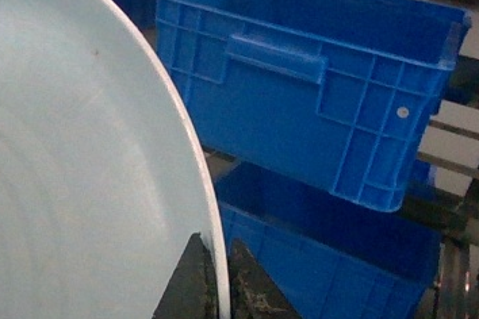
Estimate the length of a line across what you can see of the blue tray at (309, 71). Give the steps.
Actual span ≈ 31.4 cm
Edges: (157, 18), (430, 114)
Span in the image = √((430 − 157)² + (114 − 18)²) = 289 px
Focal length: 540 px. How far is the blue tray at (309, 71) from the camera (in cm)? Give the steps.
Depth = focal length × actual span ÷ span in the image = 540 × 31.4 ÷ 289 = 58.7 cm
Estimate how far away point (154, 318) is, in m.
0.077
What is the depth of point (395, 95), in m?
0.527
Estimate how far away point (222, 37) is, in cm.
60.0
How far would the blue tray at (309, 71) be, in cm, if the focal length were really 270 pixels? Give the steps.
Depth = focal length × actual span ÷ span in the image = 270 × 31.4 ÷ 289 = 29.3 cm
